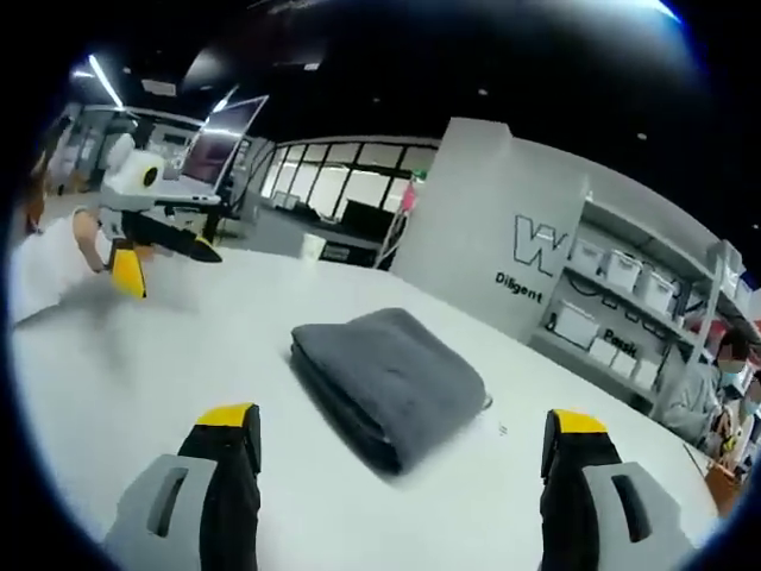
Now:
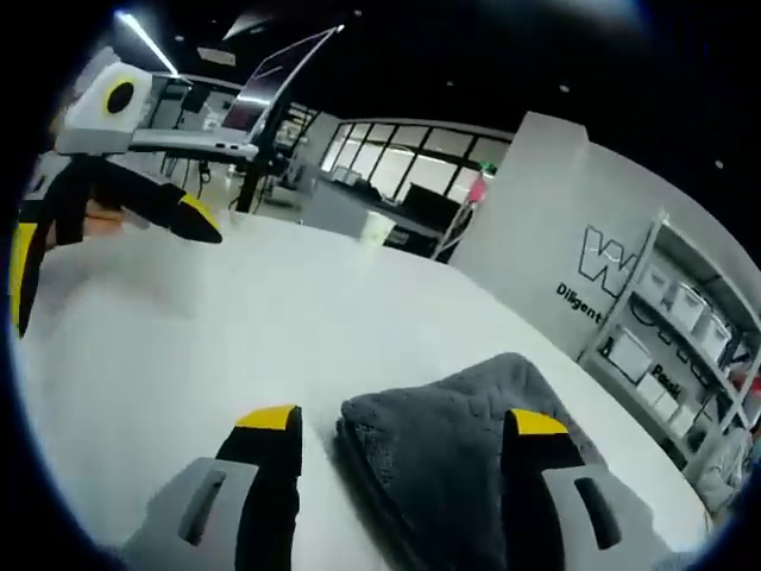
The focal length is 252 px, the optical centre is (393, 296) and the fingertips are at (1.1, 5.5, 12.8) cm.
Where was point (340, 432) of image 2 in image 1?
[294, 352]
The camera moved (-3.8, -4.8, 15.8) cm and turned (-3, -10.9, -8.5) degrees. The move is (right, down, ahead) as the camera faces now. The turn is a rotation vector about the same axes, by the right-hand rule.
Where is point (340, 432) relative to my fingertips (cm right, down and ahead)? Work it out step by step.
Match in image 1: (294, 352)
Lens distortion: too large to triangulate
Depth by eye ≈ 13.3 cm
Right of the camera ≈ -3.2 cm
Down from the camera ≈ 8.1 cm
Offset = (right, down, depth) − fingertips = (-3.2, 8.1, 13.3) − (1.1, 5.5, 12.8) = (-4.3, 2.6, 0.5) cm
Would the fingertips close on that exact spot? no
